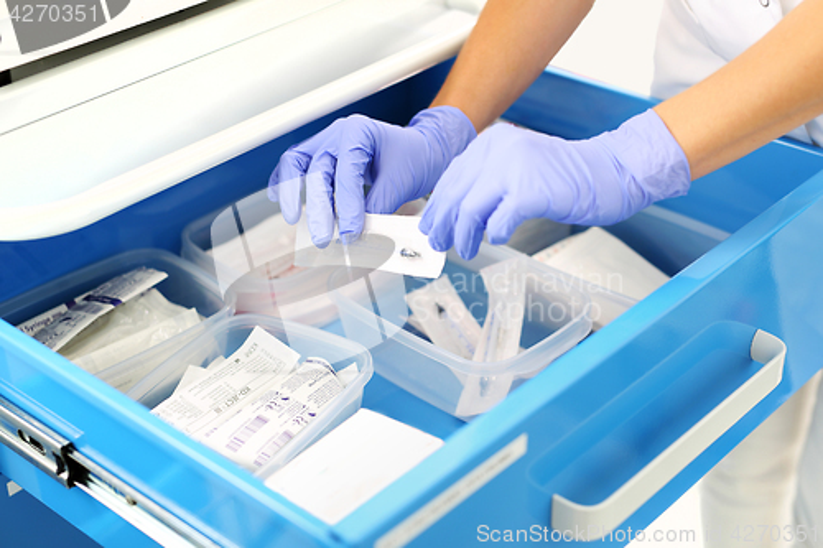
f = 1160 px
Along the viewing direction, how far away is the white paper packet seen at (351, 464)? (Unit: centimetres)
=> 70.5
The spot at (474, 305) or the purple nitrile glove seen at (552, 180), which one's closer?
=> purple nitrile glove seen at (552, 180)
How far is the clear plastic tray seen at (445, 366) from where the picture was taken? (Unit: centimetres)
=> 80.5
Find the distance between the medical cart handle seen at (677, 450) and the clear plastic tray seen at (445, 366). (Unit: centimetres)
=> 17.9
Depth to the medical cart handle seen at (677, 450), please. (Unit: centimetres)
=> 69.6
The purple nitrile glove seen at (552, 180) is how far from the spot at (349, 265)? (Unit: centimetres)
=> 16.8
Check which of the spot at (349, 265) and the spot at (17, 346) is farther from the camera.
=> spot at (349, 265)
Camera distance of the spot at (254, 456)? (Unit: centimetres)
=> 74.6
